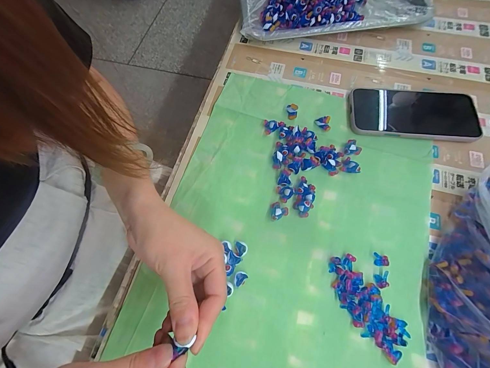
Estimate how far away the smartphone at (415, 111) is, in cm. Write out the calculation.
Edges: (349, 111), (479, 120)
Physical size across the line of sight ≈ 17.9 cm
Size in pixels = √((479 - 349)² + (120 - 111)²) = 130 px
Focal length ≈ 240 px
Distance = focal length · physical size / size in pixels = 240 · 17.9 / 130 = 33.0 cm
